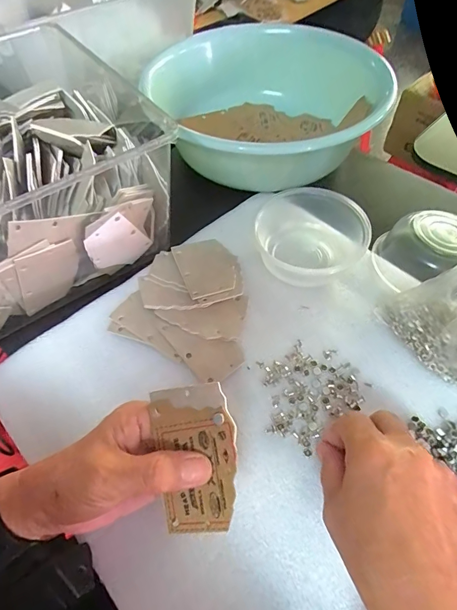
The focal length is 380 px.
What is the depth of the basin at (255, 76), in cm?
49.5
